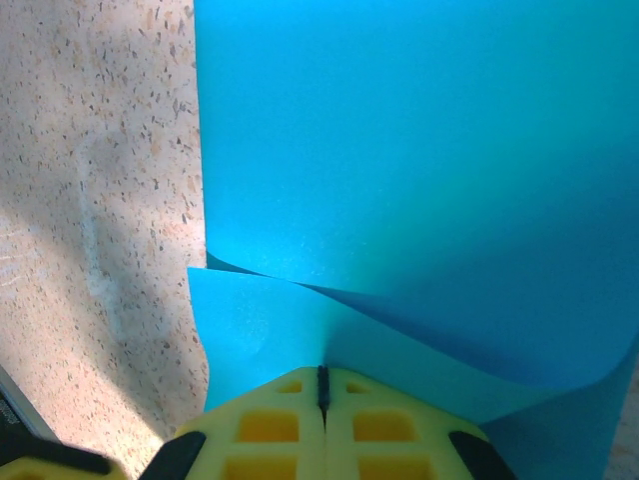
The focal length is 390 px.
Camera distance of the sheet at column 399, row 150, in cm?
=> Maybe 7.2 cm.
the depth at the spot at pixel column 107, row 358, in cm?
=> It's about 18.3 cm away.
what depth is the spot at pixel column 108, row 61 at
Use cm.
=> Its depth is about 12.9 cm.
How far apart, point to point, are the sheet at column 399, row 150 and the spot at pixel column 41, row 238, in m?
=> Around 0.215 m.
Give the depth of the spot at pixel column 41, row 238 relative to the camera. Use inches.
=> Approximately 8.2 in.
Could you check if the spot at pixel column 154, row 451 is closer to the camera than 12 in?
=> Yes
